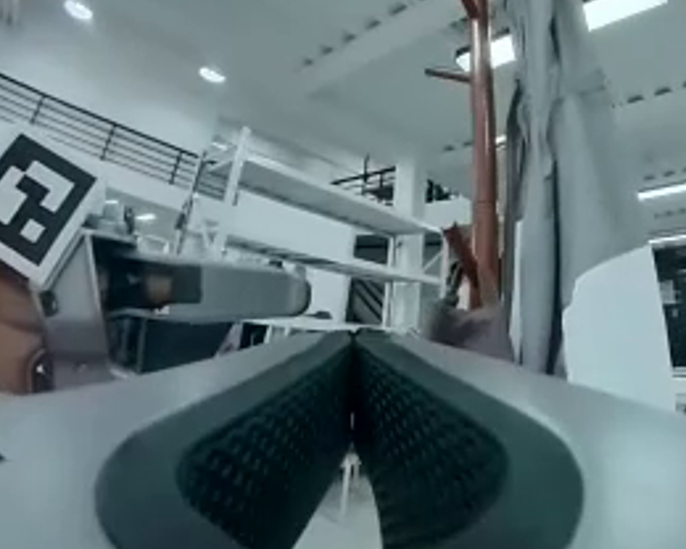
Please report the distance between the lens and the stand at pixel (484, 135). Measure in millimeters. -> 459
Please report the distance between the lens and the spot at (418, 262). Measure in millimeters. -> 3637
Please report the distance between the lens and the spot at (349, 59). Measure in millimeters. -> 2413
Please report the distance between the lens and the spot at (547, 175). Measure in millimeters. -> 364
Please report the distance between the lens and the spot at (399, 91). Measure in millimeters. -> 2937
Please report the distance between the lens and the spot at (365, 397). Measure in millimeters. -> 119
